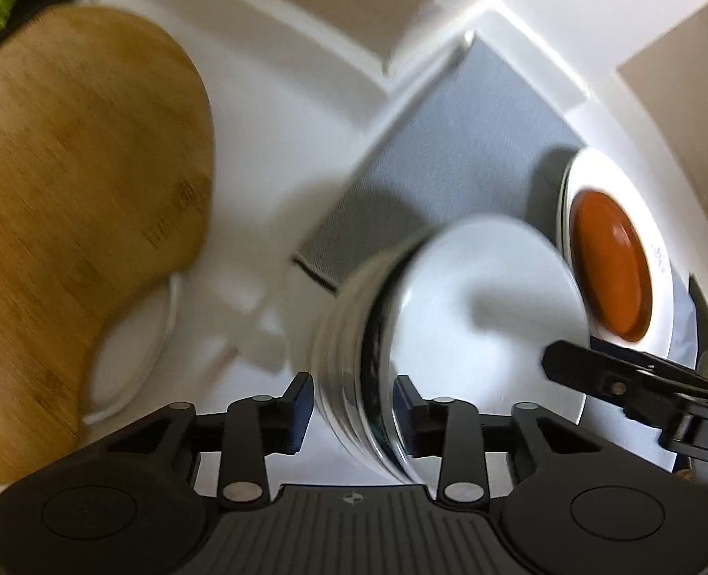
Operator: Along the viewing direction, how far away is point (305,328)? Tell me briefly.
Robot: The distance from the camera to point (305,328) is 21.3 cm.
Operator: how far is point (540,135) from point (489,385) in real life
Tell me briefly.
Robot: The distance from point (489,385) to point (540,135) is 27.3 cm.
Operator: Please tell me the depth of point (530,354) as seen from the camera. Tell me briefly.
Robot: The picture puts point (530,354) at a depth of 16.6 cm.
